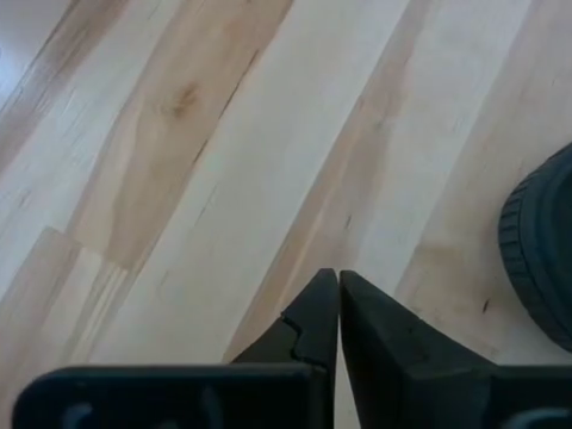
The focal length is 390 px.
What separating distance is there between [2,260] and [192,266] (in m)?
0.073

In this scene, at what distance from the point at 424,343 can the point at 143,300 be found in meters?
0.119

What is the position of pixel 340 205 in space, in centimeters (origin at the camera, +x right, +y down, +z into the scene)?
(2.3, -0.4, 16.0)

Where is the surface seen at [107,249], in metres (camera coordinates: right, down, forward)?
(-0.070, 0.014, 0.155)

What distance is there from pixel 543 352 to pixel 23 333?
20.8 cm

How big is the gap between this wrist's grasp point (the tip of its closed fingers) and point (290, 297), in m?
0.049

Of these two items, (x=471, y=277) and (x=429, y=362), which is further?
(x=471, y=277)

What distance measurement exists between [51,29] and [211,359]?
0.152 meters

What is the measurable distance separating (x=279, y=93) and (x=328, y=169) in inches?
1.53

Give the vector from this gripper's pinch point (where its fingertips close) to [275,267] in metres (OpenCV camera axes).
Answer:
(-0.019, 0.001, 0.047)

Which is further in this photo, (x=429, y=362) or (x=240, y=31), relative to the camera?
(x=240, y=31)

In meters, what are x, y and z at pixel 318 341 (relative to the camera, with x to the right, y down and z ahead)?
(0.006, 0.022, 0.065)

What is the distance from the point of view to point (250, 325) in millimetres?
152

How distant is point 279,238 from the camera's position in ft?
0.515

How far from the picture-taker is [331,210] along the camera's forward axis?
159 millimetres

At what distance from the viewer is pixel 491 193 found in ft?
0.533

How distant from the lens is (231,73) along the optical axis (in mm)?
166

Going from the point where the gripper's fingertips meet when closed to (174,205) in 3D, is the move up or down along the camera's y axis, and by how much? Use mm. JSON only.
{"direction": "up", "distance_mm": 24}

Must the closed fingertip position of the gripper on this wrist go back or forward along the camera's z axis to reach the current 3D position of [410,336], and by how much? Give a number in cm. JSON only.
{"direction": "back", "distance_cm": 4.3}

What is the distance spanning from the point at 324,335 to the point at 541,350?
0.137m

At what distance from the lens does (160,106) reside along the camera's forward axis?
163mm

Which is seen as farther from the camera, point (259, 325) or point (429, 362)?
point (259, 325)

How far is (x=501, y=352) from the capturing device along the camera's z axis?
0.504ft

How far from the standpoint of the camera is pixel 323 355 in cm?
6.0

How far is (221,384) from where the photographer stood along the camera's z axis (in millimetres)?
35
